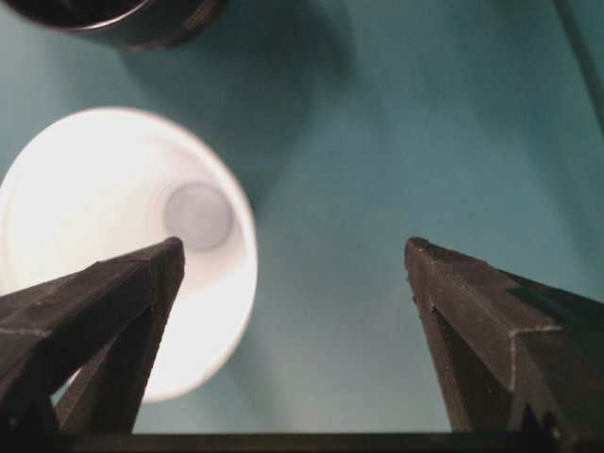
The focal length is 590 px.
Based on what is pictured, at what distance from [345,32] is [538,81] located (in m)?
0.07

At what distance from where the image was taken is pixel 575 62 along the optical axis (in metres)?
0.22

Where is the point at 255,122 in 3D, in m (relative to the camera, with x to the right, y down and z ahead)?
(-0.023, -0.051, 0.230)

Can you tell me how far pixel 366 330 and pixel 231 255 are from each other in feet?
0.20

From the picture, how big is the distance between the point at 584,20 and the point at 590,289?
102mm

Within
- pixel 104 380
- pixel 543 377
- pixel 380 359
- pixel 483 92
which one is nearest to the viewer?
pixel 543 377

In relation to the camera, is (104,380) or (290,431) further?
(290,431)

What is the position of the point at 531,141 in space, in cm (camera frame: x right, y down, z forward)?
(8.3, -4.3, 22.3)

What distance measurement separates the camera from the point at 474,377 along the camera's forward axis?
0.10 metres

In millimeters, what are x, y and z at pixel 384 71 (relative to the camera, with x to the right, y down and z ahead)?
(27, -69, 223)

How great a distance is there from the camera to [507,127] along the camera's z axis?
223 mm

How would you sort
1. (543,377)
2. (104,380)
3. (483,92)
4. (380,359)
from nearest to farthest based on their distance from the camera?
(543,377), (104,380), (483,92), (380,359)

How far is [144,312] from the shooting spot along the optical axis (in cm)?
10.6

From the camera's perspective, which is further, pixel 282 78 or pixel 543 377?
pixel 282 78

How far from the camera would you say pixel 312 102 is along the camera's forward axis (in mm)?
227

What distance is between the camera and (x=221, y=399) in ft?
0.83

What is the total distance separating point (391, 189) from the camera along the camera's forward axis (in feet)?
0.75

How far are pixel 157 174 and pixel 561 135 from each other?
0.15 m

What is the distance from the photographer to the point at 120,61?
0.757 feet

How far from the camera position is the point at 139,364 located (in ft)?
0.34

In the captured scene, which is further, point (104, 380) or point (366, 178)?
point (366, 178)

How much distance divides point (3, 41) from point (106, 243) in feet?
0.30
